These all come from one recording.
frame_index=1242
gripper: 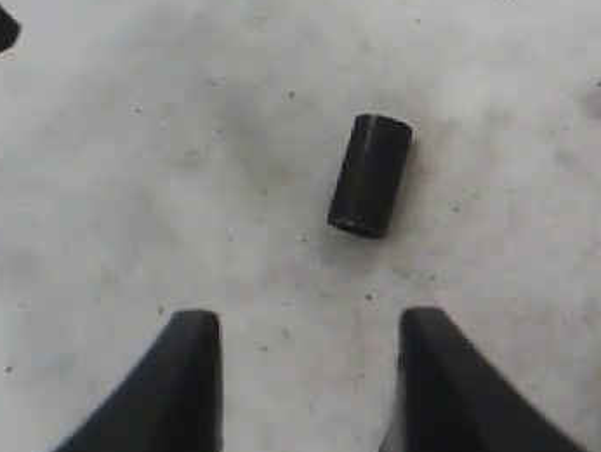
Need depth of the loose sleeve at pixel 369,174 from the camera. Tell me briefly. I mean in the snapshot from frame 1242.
Looks like 23.9 centimeters.
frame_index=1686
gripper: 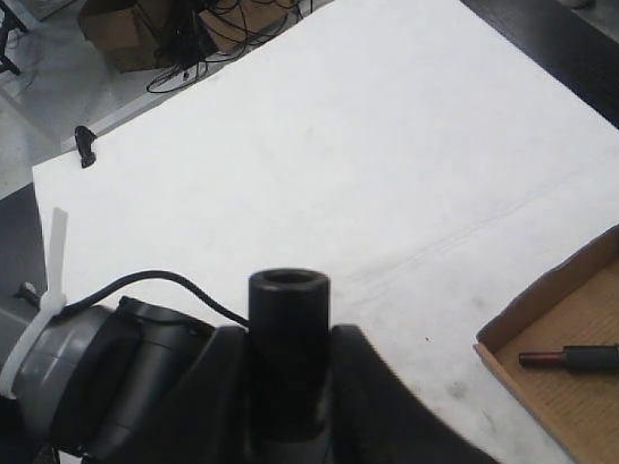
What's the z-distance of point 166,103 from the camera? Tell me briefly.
The depth is 76.0 centimeters.
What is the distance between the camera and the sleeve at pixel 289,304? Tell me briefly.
I'd estimate 10.9 centimeters.
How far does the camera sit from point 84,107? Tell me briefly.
214.4 centimeters or so.
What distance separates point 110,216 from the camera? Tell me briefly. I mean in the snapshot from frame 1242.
Depth: 27.3 centimeters.
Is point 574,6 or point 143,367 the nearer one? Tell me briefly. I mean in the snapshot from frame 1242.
The closer one is point 143,367.
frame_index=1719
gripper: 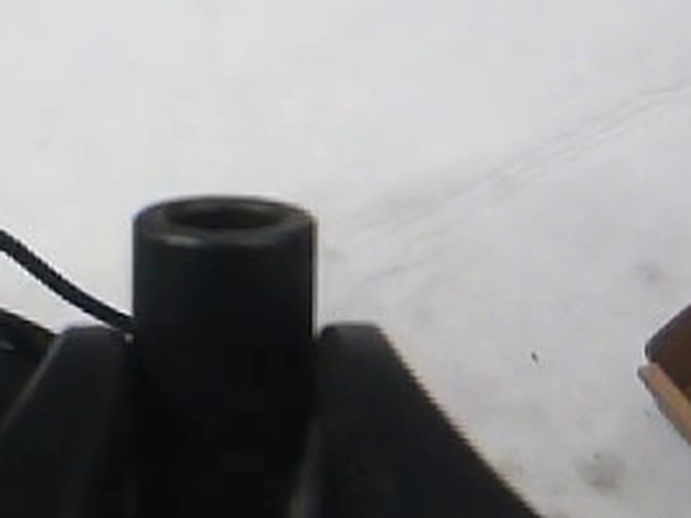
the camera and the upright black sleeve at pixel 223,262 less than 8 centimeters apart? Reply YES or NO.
NO
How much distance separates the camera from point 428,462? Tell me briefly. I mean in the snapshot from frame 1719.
Roughly 9.4 centimeters from the viewpoint.
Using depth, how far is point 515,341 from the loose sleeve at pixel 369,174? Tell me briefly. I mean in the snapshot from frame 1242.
They're about 5.9 centimeters apart.
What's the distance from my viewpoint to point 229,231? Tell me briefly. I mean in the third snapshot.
Its depth is about 11.0 centimeters.
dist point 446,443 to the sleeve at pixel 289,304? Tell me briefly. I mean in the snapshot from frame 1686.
The distance is about 4.2 centimeters.
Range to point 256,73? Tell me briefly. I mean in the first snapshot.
The depth is 27.1 centimeters.
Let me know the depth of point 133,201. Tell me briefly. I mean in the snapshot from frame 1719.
Maybe 56.4 centimeters.
